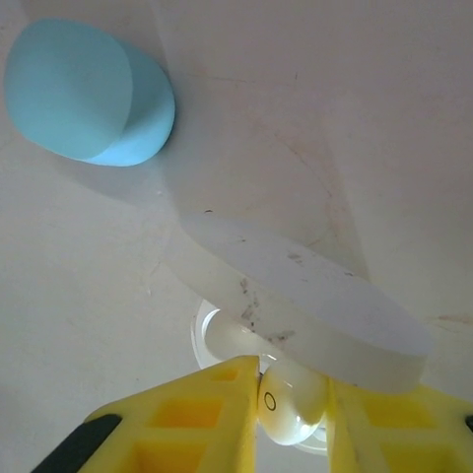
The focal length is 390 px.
the blue case at <83, 94> overall length:
6.0 cm
depth to the opened white case at <309, 305>:
6.3 cm
the blue case at <83, 94> width across:
4.0 cm
dist the opened white case at <309, 305> to the blue case at <83, 94>:
9.9 cm
farther one between the white earbud at <292, 406> and the blue case at <83, 94>:
the blue case
